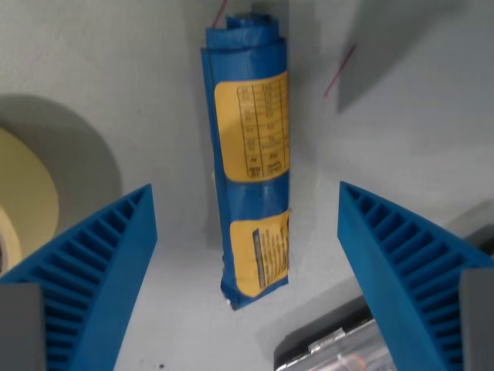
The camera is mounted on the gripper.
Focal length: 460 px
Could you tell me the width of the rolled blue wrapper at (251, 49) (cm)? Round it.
4 cm
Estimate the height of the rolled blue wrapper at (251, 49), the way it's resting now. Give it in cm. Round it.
3 cm
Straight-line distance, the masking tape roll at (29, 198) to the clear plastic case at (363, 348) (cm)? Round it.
21 cm
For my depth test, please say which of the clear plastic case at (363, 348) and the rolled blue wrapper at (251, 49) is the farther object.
the clear plastic case
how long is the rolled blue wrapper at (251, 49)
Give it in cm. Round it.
15 cm
